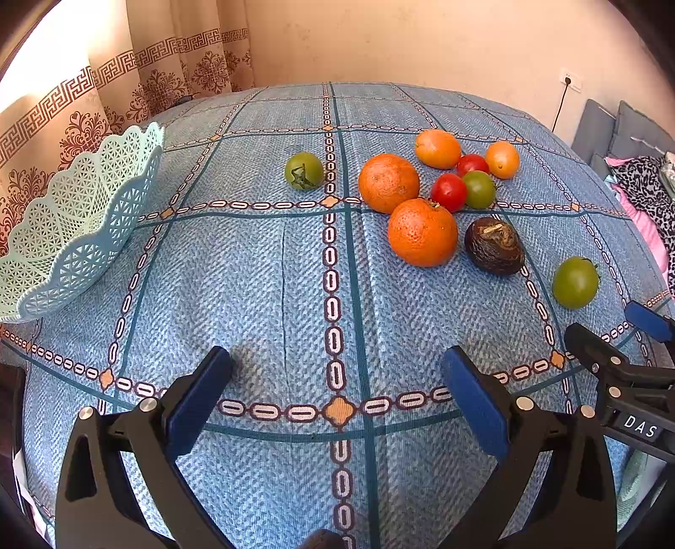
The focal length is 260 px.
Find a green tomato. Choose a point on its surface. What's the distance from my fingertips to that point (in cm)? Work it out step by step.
Where the fingertips would meet: at (334, 345), depth: about 13.1 cm
Green tomato: at (303, 172), depth: about 16.5 cm
Forward = object depth - fingertip depth = 16.5 - 13.1 = 3.4 cm
Right of the fingertips: about -2.1 cm
Down from the fingertips: about -10.6 cm
Distance = sqrt(forward^2 + right^2 + down^2) = sqrt(3.4^2 + (-2.1)^2 + (-10.6)^2) = 11.3 cm
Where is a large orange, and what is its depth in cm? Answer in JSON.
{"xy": [422, 229], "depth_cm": 12.1}
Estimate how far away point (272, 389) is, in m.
0.104
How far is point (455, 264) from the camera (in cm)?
14.1
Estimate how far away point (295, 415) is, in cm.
9.8
